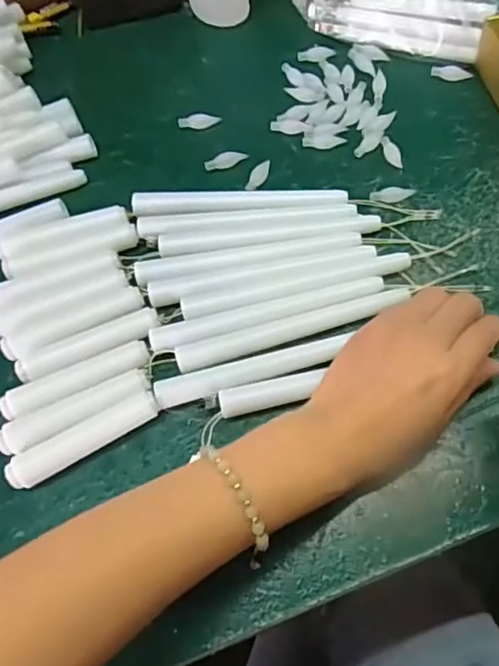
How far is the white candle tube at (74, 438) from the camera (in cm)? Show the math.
Opposite edges: (6, 480), (156, 404)
True span ≈ 9.9 cm
Span in the image = √((156 - 6)² + (480 - 404)²) = 168 px
Focal length ≈ 580 px
Distance = focal length × true span / span in the image = 580 × 9.9 / 168 = 34.2 cm
